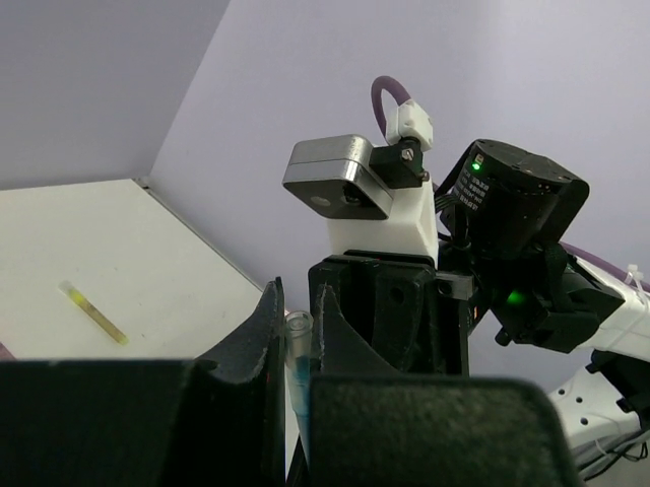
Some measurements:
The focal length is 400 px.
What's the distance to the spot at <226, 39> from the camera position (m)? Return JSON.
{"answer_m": 0.753}
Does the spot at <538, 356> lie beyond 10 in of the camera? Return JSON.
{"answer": true}
